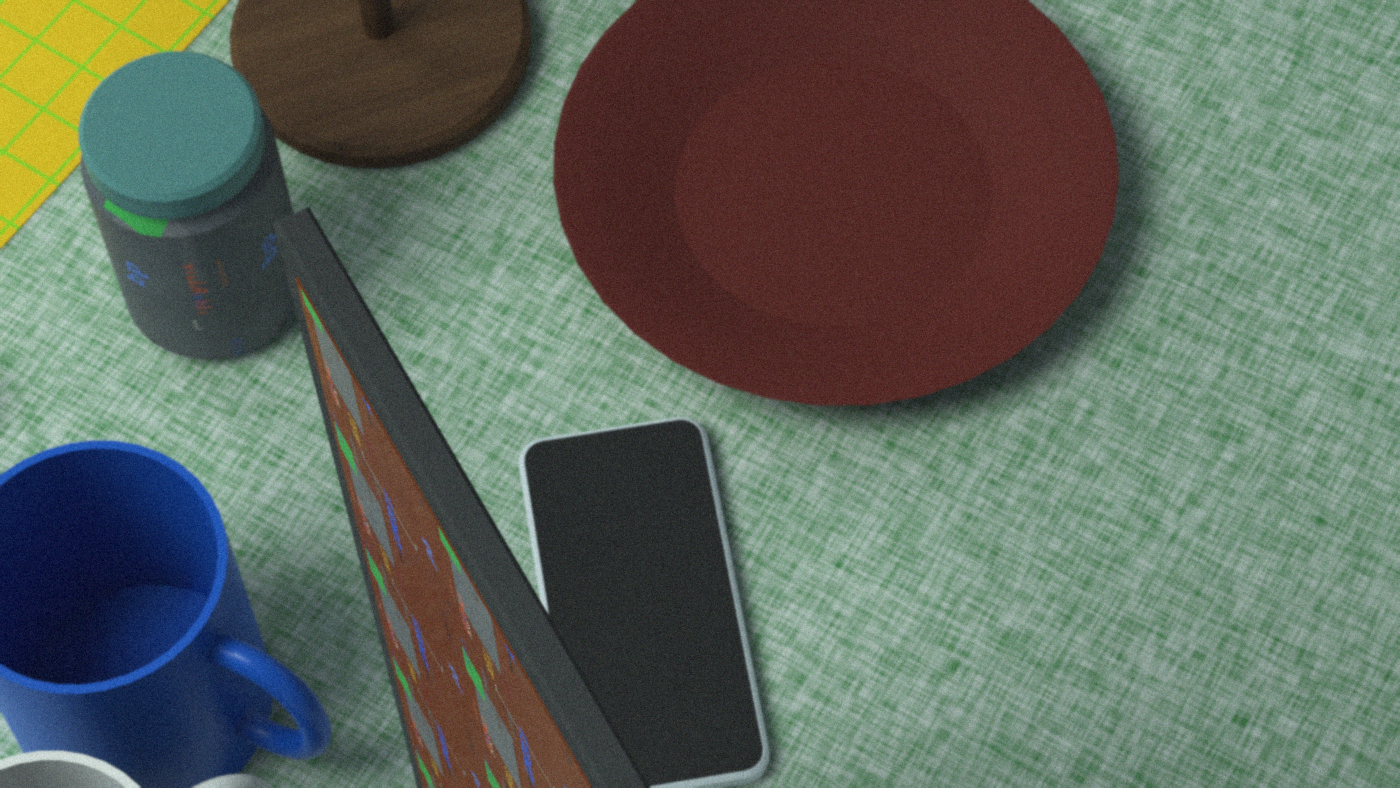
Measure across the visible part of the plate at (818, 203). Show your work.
True span: about 20.4 cm
Opposite edges: (557, 203), (1115, 203)
Span in the image = 1115 - 557 = 558 px
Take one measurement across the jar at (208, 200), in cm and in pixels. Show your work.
True span: about 6.6 cm
Opposite edges: (99, 228), (285, 181)
Span in the image = sqrt((285 - 99)^2 + (228 - 181)^2) = 192 px
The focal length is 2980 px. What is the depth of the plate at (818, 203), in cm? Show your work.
Distance from the camera = focal length * true span / span in the image = 2980 * 20.4 / 558 = 108.9 cm
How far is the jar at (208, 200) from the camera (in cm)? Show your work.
Distance from the camera = focal length * true span / span in the image = 2980 * 6.6 / 192 = 102.4 cm
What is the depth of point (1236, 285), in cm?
110.1
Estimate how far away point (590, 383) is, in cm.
108.4
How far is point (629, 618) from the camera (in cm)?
102.9
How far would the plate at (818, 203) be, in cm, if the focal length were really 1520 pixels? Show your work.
Distance from the camera = focal length * true span / span in the image = 1520 * 20.4 / 558 = 55.6 cm
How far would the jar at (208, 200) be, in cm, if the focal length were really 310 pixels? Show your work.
Distance from the camera = focal length * true span / span in the image = 310 * 6.6 / 192 = 10.7 cm
